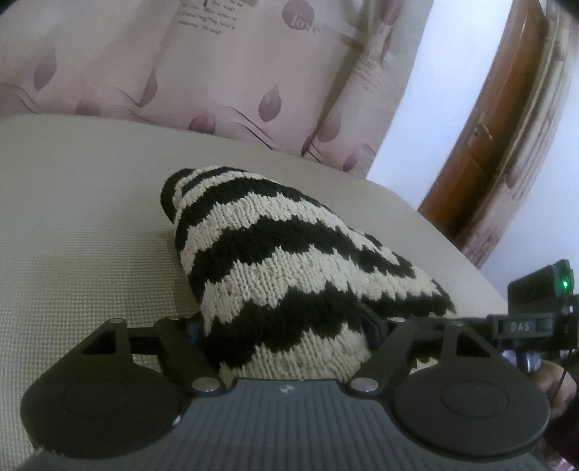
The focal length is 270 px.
Q: Which of the two, the brown wooden door at (489, 127) or the pink leaf-print curtain at (217, 73), is further from the camera?
A: brown wooden door
Q: 9 centimetres — is the beige woven mat at (91, 217) closer than that to the camera? True or false?
A: False
Q: I'm trying to tell which is farther from the camera, the point at (188, 157) or the point at (59, 180).
A: point at (188, 157)
Q: is the point at (464, 269) behind the point at (270, 22) depth-wise
True or false?
A: True
Q: Is the point at (373, 190) more distant from the camera than 29 centimetres? True or false?
A: True
Q: In this picture, how far from the camera is the point at (412, 194) in cm? Leave out the unit.
A: 100.3
